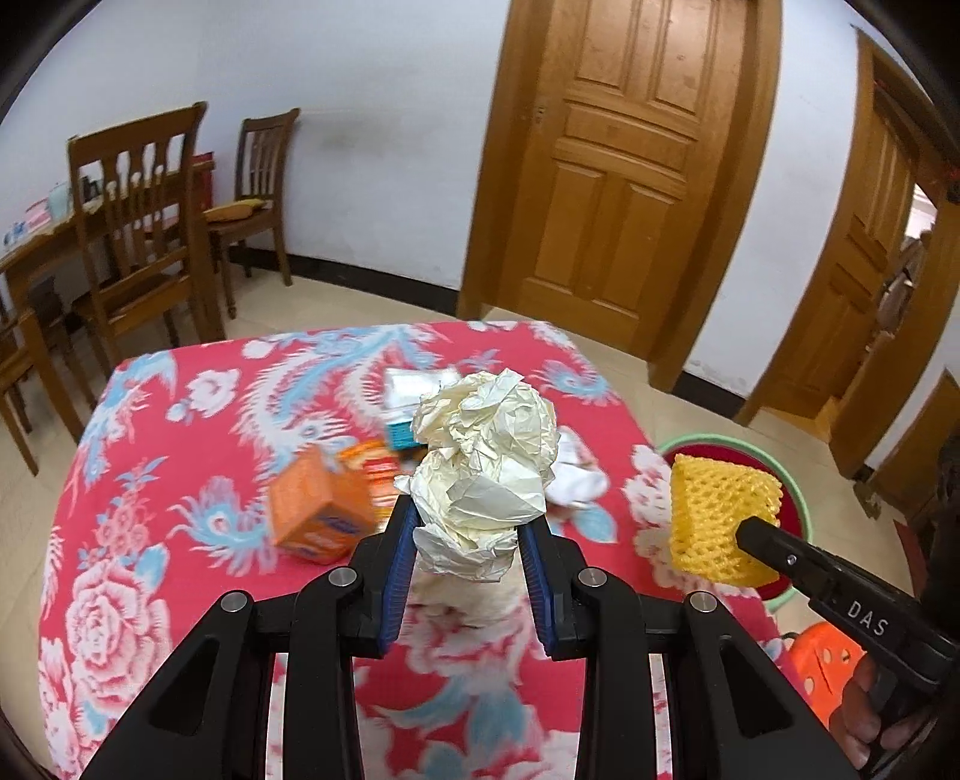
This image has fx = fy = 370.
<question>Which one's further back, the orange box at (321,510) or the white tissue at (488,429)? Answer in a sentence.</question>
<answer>Given the orange box at (321,510) and the white tissue at (488,429), the farther one from the lens is the orange box.</answer>
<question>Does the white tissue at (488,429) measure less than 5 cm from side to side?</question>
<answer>Yep.</answer>
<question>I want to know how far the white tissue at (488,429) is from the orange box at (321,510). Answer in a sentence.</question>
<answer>The distance from the white tissue at (488,429) to the orange box at (321,510) is 11.3 cm.</answer>
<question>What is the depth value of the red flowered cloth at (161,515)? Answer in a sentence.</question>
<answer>The red flowered cloth at (161,515) appears at a camera distance of 19.7 cm.</answer>
